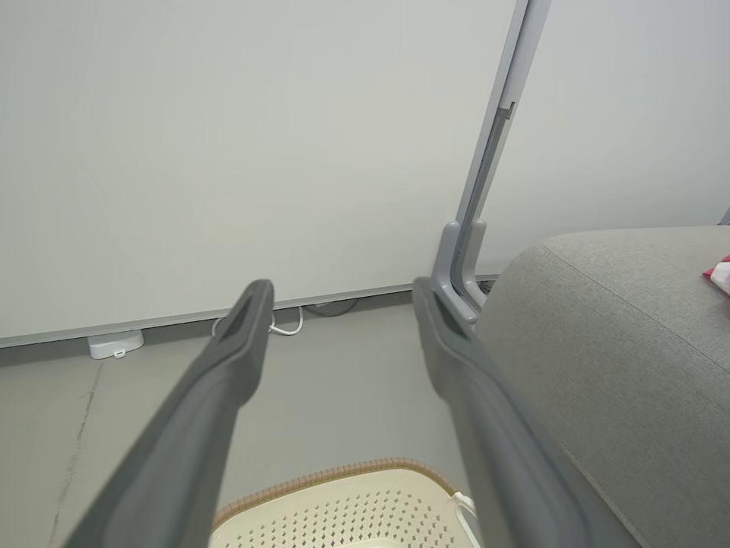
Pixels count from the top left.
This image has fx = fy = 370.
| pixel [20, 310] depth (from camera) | 0.583m |
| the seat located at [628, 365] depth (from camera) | 0.432m |
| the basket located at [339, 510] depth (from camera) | 0.437m |
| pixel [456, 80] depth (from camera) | 0.670m |
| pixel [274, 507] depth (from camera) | 0.390m |
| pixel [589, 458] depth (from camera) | 0.478m |
